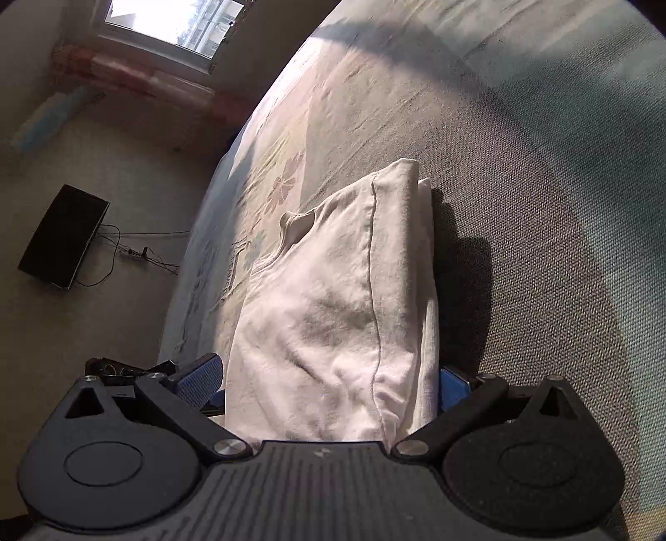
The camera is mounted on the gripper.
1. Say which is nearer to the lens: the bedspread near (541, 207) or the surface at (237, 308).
bedspread near (541, 207)
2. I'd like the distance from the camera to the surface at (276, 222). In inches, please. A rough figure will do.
17
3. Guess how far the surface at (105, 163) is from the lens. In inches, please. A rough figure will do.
81
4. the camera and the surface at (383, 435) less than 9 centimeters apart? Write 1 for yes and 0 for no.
0
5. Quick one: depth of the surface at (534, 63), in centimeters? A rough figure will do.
12
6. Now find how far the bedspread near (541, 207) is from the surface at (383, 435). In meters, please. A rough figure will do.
0.13
